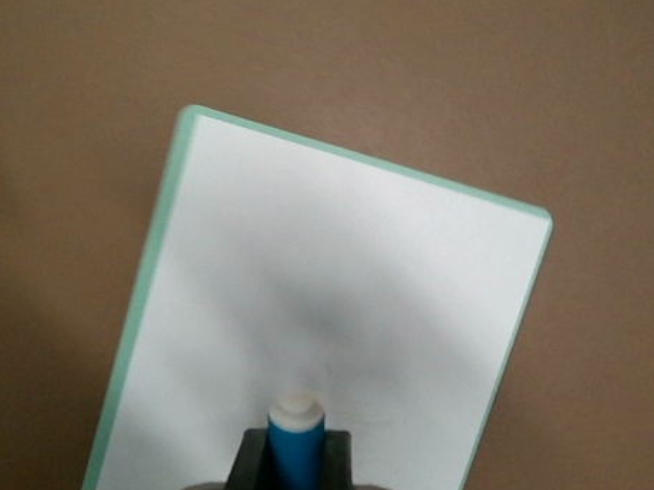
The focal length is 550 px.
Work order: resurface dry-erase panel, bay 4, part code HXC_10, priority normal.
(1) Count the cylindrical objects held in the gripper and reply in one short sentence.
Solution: There is one cylindrical object in the gripper.
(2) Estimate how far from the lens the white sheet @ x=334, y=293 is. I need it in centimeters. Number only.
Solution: 32.3
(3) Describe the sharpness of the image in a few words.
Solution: Soft and slightly blurry.
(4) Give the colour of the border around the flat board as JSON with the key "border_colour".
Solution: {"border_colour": "green"}
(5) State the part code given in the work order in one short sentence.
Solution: The part code is HXC_10.
